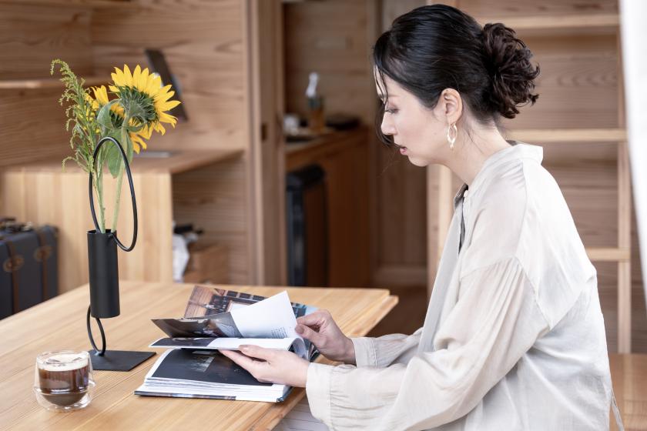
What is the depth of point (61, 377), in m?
1.318
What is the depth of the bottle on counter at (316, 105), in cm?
495.3
